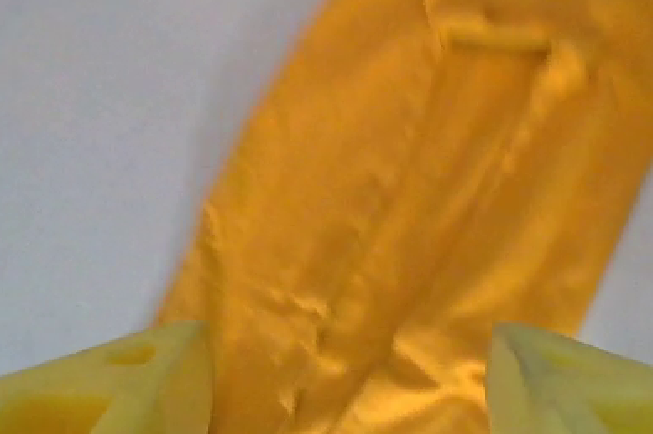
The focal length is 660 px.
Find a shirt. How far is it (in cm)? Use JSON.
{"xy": [479, 153], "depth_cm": 38.8}
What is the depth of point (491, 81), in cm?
40.0
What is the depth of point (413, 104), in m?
0.411
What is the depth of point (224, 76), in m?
0.471
